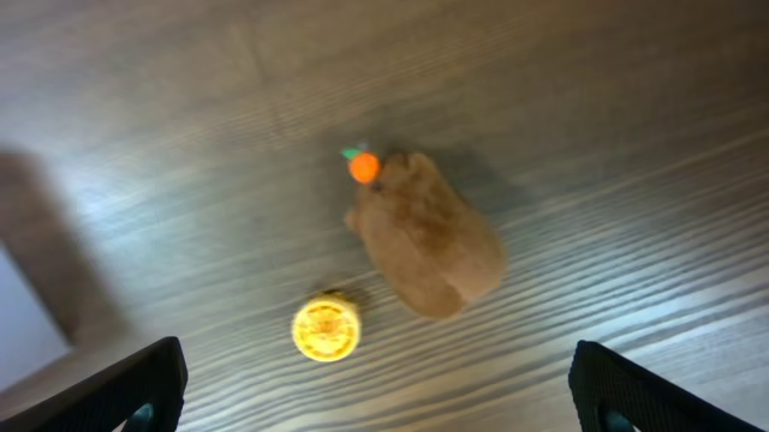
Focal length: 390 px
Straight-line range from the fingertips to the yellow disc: 0.21 m.
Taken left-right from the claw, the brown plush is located 0.03 m to the right.
